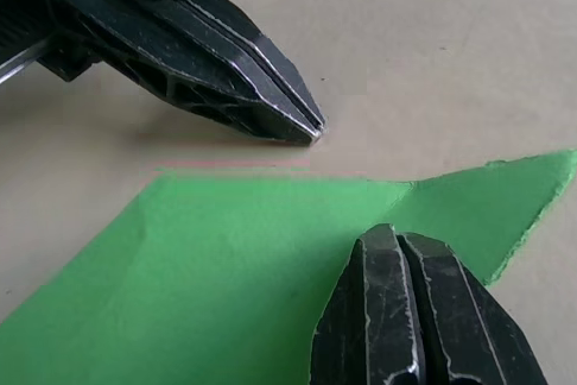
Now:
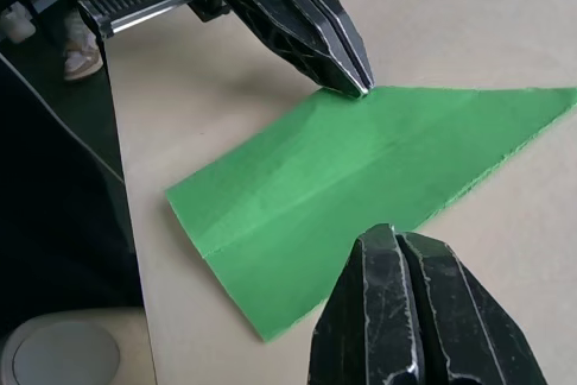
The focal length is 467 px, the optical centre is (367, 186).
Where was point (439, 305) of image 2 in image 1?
on the gripper
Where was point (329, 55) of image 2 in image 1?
moved
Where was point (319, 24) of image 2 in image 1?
moved
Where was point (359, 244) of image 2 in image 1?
on the gripper
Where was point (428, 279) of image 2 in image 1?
on the gripper
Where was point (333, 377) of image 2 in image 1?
on the gripper
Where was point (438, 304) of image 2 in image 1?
on the gripper
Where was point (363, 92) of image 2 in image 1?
moved
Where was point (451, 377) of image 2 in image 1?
on the gripper
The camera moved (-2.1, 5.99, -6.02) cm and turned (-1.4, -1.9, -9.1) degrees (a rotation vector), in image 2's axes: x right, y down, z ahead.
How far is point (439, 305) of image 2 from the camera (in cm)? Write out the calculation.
Match in image 1: it moves with the camera, so can't triangulate
Depth ≈ 6.7 cm
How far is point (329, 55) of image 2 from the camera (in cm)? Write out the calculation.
Match in image 1: it moved, so can't triangulate
Depth ≈ 17.2 cm
